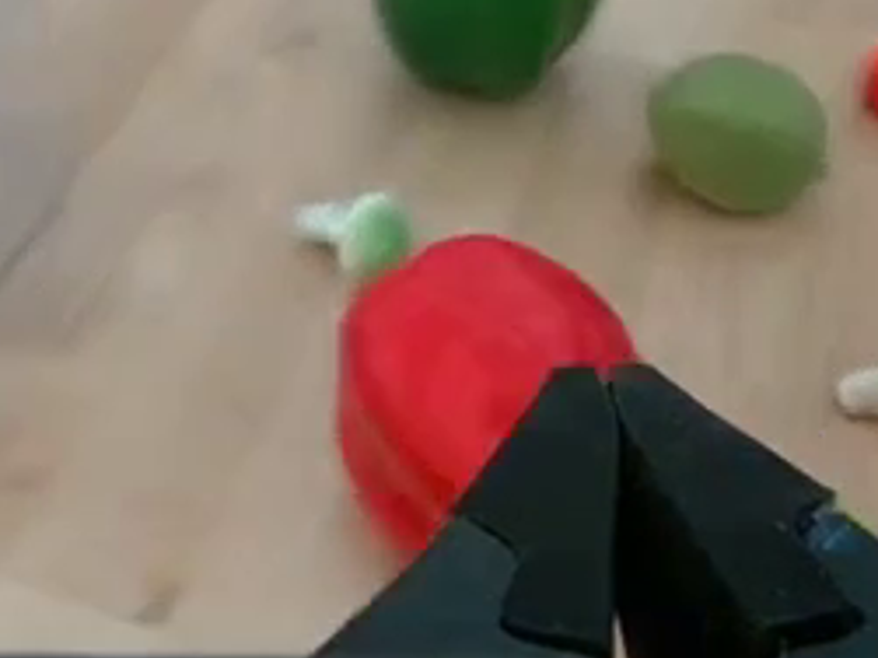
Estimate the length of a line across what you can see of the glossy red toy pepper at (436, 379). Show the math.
Physical span ~ 7.1 cm
Endpoints: (345, 461), (561, 267)
Apparent span = sqrt((561 - 345)**2 + (461 - 267)**2) = 290 px
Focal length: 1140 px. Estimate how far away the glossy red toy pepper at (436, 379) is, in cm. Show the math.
Depth = focal length * physical span / apparent span = 1140 * 7.1 / 290 = 27.9 cm
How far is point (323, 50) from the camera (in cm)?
42.5
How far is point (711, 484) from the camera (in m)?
0.079
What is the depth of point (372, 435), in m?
0.265
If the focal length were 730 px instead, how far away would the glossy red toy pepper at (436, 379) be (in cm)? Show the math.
Depth = focal length * physical span / apparent span = 730 * 7.1 / 290 = 17.9 cm
